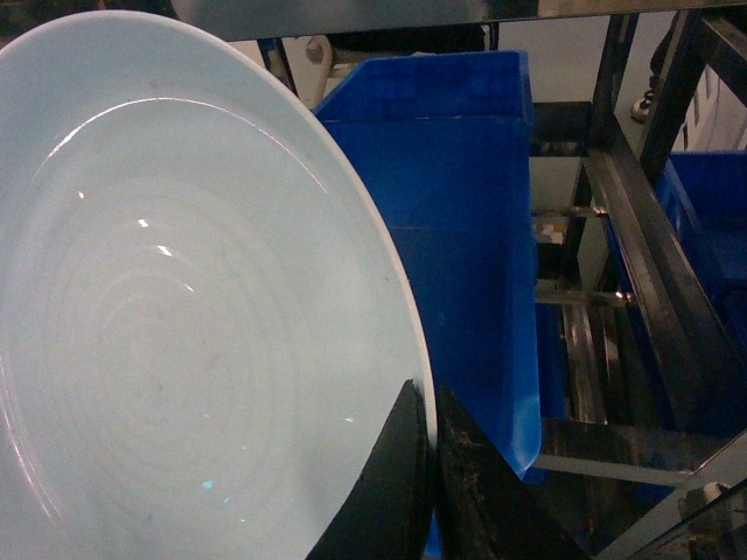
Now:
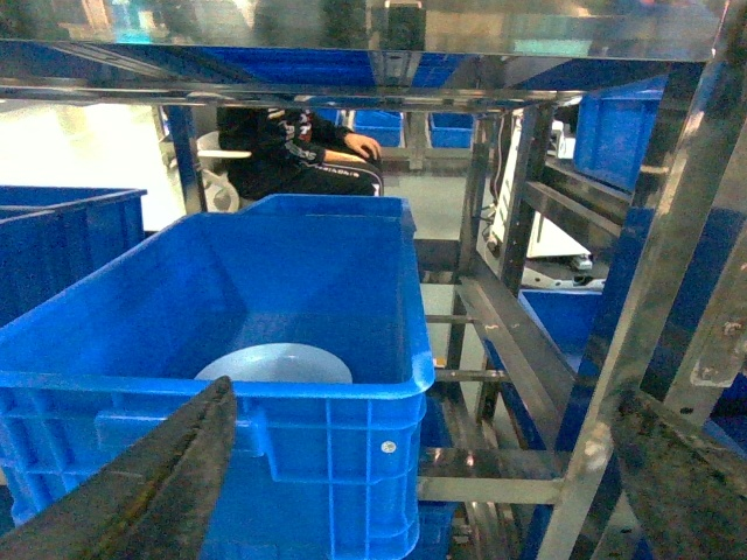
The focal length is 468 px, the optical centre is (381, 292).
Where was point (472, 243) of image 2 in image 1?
[609, 105]
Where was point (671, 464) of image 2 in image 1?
on the gripper
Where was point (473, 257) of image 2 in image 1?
[608, 124]
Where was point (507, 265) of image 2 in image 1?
[652, 135]
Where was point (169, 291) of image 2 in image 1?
hidden
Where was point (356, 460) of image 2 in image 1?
hidden
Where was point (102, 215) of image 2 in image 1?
hidden
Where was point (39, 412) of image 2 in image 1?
hidden
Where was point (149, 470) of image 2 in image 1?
on the gripper
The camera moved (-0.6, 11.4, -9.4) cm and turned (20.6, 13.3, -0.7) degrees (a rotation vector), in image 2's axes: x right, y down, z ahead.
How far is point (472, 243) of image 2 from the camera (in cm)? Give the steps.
In image 1: (609, 105)
Lens distortion: small
Without the rotation = (609, 105) rotated by (-20.6, -13.3, 0.7) degrees = (476, 292)
Shift in y = 292 − 243 = 49 px
Pixels from centre = 292 − 292 = 0 px
Depth = (focal length × move down − pixels from centre × move ahead) ÷ shift = (468 × 11.4 − 0 × (-9.4)) ÷ 49 = (5335.2 − 0) ÷ 49 = 5335.2 ÷ 49 = 108.9 cm
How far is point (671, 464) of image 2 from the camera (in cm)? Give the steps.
In image 1: it moves with the camera, so can't triangulate
Estimated depth ≈ 8.0 cm
